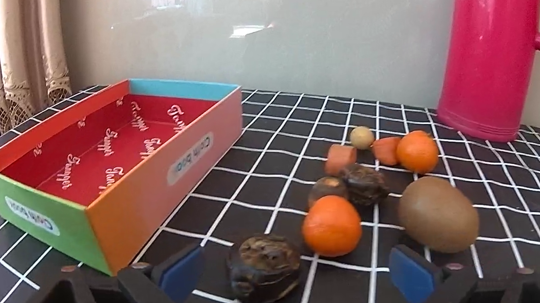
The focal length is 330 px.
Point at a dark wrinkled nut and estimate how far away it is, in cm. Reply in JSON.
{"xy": [264, 275], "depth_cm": 17.1}
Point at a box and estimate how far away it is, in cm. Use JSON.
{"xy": [131, 211], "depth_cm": 19.3}
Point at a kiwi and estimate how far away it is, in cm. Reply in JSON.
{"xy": [438, 214], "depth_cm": 20.1}
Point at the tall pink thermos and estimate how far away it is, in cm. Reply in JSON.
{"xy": [498, 9], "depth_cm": 32.8}
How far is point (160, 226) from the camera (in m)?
0.234
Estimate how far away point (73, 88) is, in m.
0.656
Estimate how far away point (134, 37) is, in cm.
57.0
